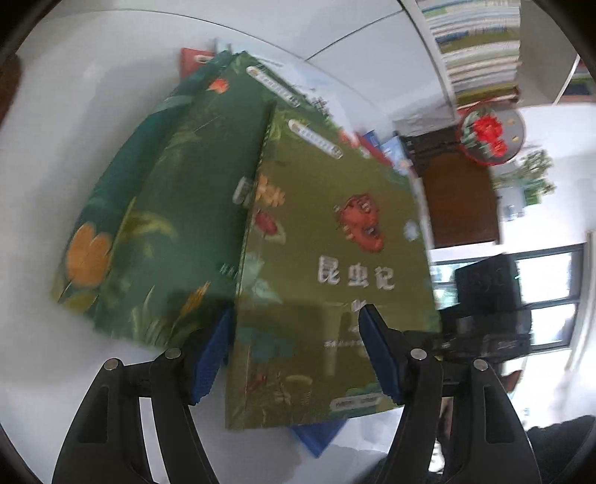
### Determine whether the spot at pixel (152, 167) or the spot at pixel (405, 359) is closer to the camera. Format: JSON
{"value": "spot at pixel (405, 359)"}

### From the camera, how far is the spot at pixel (224, 303), in cm? Format: JSON
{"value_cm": 10.9}

### is the spot at pixel (176, 236) closer than 20 centimetres to the camera
Format: JSON
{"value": true}

### distance from the spot at pixel (176, 236) to the spot at pixel (224, 303), in cm? Format: JSON
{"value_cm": 4.1}

### What's the depth of the spot at pixel (136, 334) in this frame, in cm? Format: JSON
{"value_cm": 7.9}

### From the camera, how far is the spot at pixel (247, 114), in cm? Format: JSON
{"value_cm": 14.0}

### camera to the spot at pixel (273, 348) distance pls
Give it in cm. Format: JSON
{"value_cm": 11.0}

